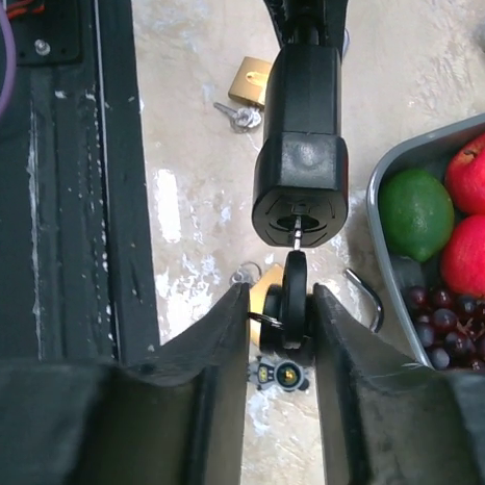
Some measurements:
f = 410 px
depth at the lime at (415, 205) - 0.33 meters
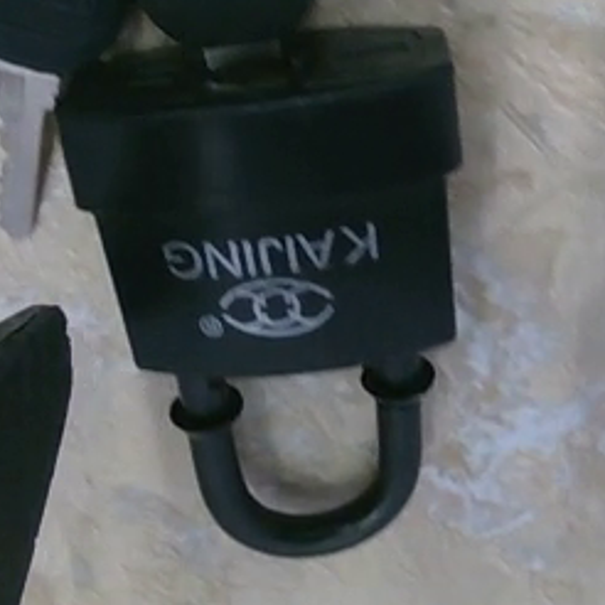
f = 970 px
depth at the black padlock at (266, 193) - 0.13 meters
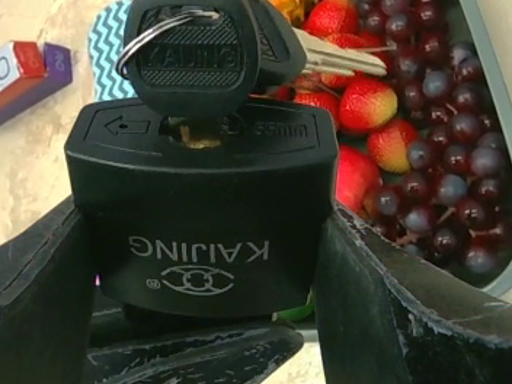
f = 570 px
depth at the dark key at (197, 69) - 0.11 meters
